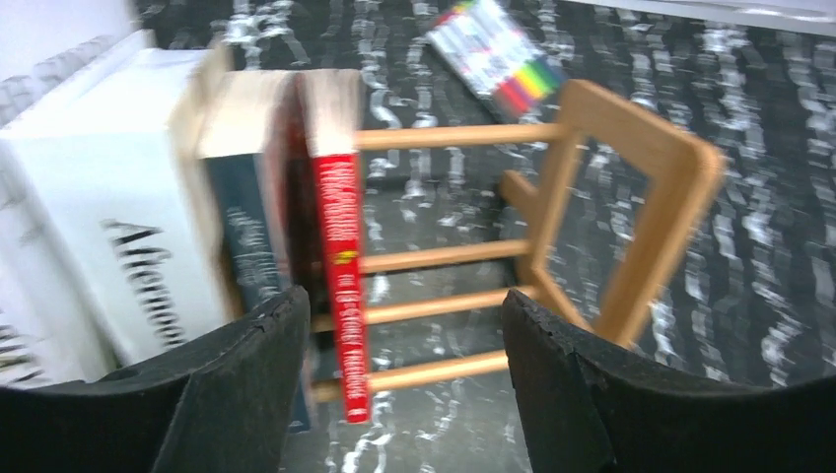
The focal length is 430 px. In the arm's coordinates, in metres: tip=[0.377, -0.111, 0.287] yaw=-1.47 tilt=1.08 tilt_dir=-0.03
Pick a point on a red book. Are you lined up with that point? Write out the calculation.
Red book: at (329, 86)
Spot straight below the gripper: (338, 311)
Gap right in the image ≈ -0.027 m
Gap up in the image ≈ 0.115 m
Image right, in the arm's axes = (cos(yaw), sin(yaw)) = (cos(-1.47), sin(-1.47)) = (0.101, -0.995)
Image up, in the arm's axes = (-sin(yaw), cos(yaw)) = (0.995, 0.101)
Move = gap right · image right + gap up · image up = -0.027 · (0.101, -0.995) + 0.115 · (0.995, 0.101) = (0.112, 0.038) m
Goal = tip + move = (0.377, -0.111) + (0.112, 0.038) = (0.489, -0.073) m
Distance to move = √(0.112² + 0.038²) = 0.118 m
Lined up (within 0.02 m)? 0.118 ≥ 0.02, so no
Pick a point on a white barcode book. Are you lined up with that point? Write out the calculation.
White barcode book: at (103, 153)
Spot straight below the gripper: (338, 311)
Gap right in the image ≈ -0.095 m
Gap up in the image ≈ 0.038 m
Image right, in the arm's axes = (cos(yaw), sin(yaw)) = (cos(-1.47), sin(-1.47)) = (0.101, -0.995)
Image up, in the arm's axes = (-sin(yaw), cos(yaw)) = (0.995, 0.101)
Move = gap right · image right + gap up · image up = -0.095 · (0.101, -0.995) + 0.038 · (0.995, 0.101) = (0.028, 0.098) m
Goal = tip + move = (0.377, -0.111) + (0.028, 0.098) = (0.405, -0.013) m
Distance to move = √(0.028² + 0.098²) = 0.102 m
Lined up (within 0.02 m)? 0.102 ≥ 0.02, so no
